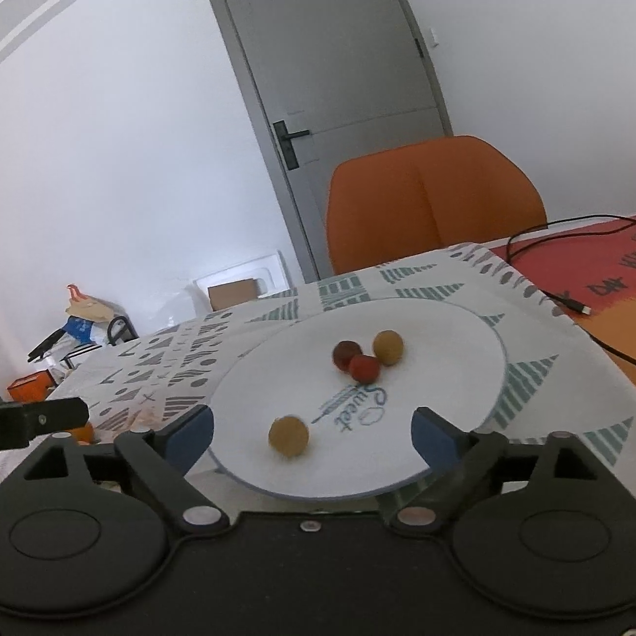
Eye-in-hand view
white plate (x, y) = [447, 338]
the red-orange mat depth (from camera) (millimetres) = 268
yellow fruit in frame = Yep
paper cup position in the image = No paper cup in this image
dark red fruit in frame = Yep
